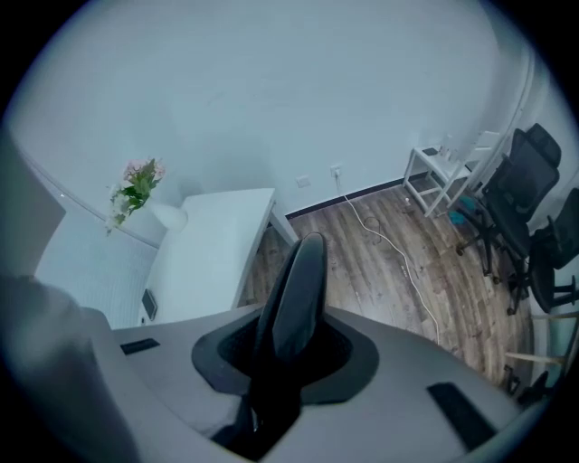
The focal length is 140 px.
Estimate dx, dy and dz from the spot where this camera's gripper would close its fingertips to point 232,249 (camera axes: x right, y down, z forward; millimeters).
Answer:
(-168, -13, 282)

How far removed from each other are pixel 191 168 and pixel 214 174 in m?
0.154

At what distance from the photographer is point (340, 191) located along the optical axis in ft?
3.667

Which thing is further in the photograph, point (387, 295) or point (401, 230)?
point (401, 230)

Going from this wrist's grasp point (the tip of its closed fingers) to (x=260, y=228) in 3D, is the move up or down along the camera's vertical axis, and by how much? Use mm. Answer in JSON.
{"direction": "up", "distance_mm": 75}

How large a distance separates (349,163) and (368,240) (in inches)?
24.25

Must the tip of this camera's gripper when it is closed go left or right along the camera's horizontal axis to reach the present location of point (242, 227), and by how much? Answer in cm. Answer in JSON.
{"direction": "left", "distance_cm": 14.5}

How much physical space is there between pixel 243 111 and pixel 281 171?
42.9cm

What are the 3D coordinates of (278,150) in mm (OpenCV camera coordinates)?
(-73, -505, 729)

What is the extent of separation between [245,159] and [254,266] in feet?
2.930

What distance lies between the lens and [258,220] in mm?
406

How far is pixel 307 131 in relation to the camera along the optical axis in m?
0.652

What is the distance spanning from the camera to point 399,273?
841 mm

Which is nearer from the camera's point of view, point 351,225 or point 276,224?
point 276,224

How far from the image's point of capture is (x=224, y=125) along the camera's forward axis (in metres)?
0.538

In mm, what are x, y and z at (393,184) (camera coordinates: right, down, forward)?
(1026, -506, 1120)

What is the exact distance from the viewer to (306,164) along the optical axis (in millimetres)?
843

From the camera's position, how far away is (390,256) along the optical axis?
91.4 cm

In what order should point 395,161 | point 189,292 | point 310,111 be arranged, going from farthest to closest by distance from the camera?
point 395,161, point 310,111, point 189,292

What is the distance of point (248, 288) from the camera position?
1.151 meters

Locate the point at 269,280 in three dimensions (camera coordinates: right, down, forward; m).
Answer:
(-0.183, 0.385, 1.129)

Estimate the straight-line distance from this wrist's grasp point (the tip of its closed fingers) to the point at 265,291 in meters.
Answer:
1.094

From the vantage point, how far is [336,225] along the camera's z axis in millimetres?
1159

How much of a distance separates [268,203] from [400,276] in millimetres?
1054

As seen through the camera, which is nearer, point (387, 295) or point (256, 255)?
point (387, 295)

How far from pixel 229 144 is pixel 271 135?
0.783ft

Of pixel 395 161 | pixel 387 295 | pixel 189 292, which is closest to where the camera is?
pixel 189 292
